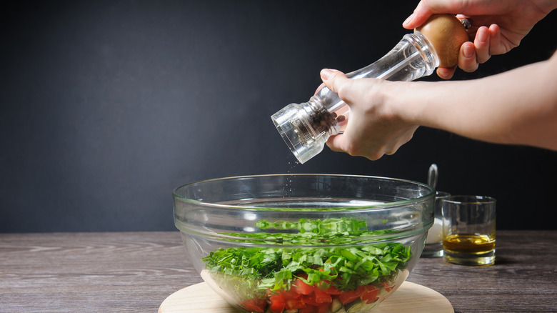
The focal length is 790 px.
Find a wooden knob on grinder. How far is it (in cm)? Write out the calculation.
Position in the image: (445, 37)
Endpoints: (435, 14), (456, 64)
Apparent size = √((456 − 435)² + (64 − 14)²) = 54 px
Physical size ≈ 5.4 cm
Depth = focal length × physical size / apparent size = 790 × 5.4 / 54 = 79.0 cm
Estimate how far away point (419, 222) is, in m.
0.690
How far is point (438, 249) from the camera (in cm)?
101.0
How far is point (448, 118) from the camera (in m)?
0.626
